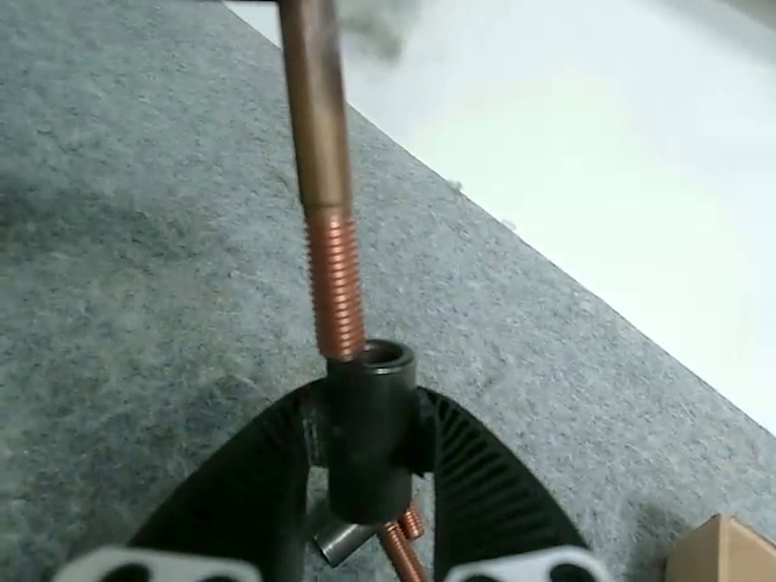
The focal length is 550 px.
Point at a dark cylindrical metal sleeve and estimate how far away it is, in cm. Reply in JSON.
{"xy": [372, 397], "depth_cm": 10.0}
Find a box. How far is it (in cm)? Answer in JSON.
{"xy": [723, 551], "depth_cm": 24.0}
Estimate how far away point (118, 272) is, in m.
0.261
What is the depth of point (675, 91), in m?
0.389
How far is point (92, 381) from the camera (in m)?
0.217
